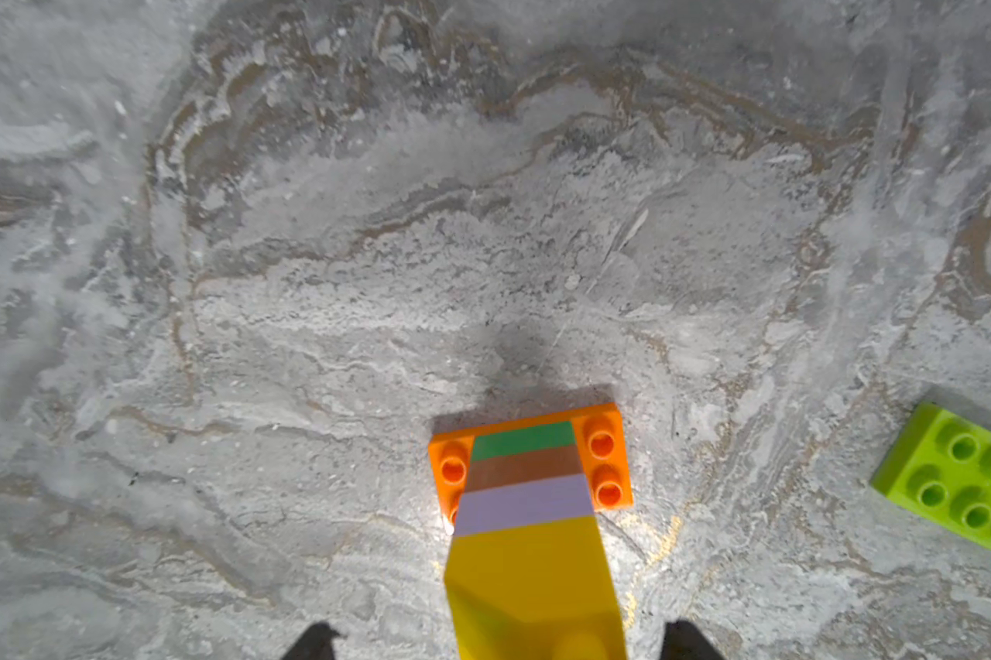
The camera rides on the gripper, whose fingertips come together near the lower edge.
How far is the green square brick at <973, 482> in front of your fingers, counting only the direction they point? Roughly is fine. Say it as you would aloud.
Three inches
is the green square brick at <973, 482> on the gripper's right side
Yes
